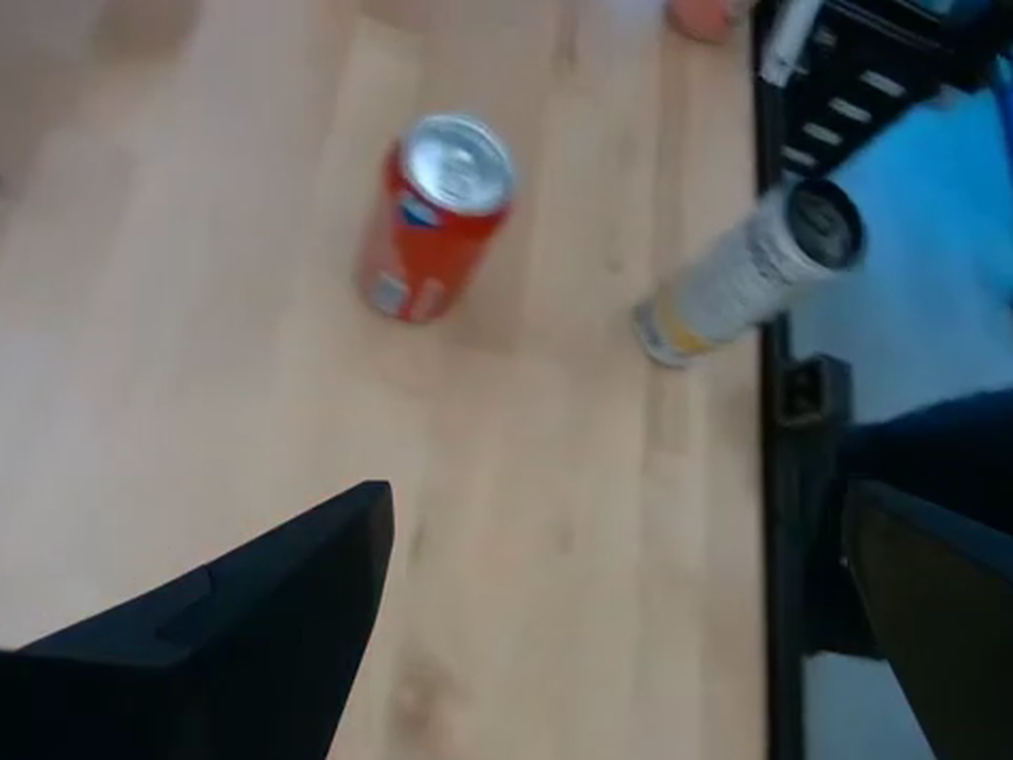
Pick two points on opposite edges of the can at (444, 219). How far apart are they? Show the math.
True size ≈ 6.0 cm
Endpoints: (376, 204), (496, 232)
Size in the image = √((496 - 376)² + (232 - 204)²) = 123 px
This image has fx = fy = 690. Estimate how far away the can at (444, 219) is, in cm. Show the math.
Distance from the camera = focal length · true size / size in the image = 690 · 6.0 / 123 = 33.7 cm
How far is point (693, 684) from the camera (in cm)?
41.9
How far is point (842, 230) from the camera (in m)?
0.361
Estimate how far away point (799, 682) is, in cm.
44.6
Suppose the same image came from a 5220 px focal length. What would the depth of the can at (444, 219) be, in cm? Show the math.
Distance from the camera = focal length · true size / size in the image = 5220 · 6.0 / 123 = 254.6 cm
